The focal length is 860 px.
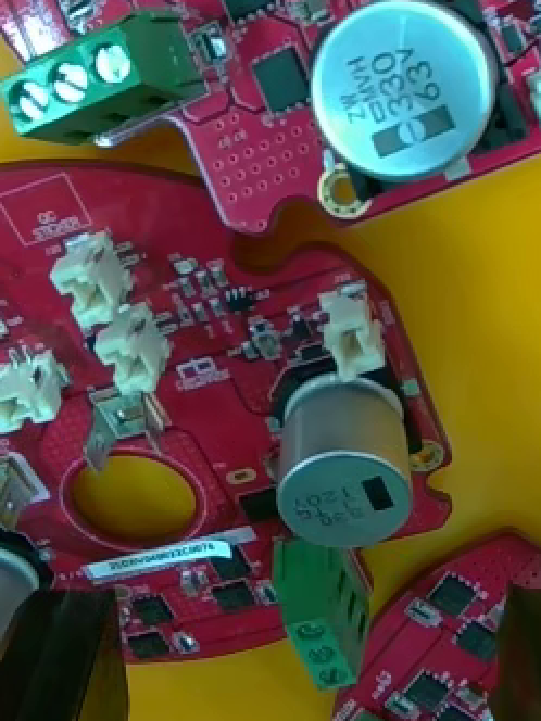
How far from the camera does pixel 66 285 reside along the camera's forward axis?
3.88 inches

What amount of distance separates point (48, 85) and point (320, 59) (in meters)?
0.029

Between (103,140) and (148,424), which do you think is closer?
(103,140)

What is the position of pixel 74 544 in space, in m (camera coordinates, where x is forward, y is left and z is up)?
(0.137, 0.029, -0.027)

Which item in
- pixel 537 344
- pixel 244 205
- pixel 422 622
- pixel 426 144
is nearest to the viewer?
pixel 426 144

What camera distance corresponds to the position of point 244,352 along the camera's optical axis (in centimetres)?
11.1

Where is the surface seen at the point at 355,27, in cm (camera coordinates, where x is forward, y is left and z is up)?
(6.9, -0.7, 2.8)

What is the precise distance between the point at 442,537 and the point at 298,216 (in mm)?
57

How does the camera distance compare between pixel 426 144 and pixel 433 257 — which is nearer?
pixel 426 144

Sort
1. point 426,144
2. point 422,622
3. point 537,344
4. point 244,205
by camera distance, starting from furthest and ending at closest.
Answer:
point 422,622 > point 537,344 > point 244,205 > point 426,144

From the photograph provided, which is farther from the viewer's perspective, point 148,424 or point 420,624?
point 420,624

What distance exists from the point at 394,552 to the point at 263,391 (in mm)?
39

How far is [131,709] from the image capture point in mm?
161

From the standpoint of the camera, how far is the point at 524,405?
0.122 m

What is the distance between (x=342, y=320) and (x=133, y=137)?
3.4 centimetres

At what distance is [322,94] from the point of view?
72 millimetres

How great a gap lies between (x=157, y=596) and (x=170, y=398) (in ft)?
0.132

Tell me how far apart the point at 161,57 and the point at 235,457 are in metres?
0.059

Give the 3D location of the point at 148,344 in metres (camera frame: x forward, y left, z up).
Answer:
(0.106, 0.015, 0.002)

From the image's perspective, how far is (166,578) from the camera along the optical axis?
0.140m

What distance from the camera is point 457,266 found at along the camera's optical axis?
113mm

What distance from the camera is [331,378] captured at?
10.9 cm

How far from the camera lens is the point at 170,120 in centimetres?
9.4
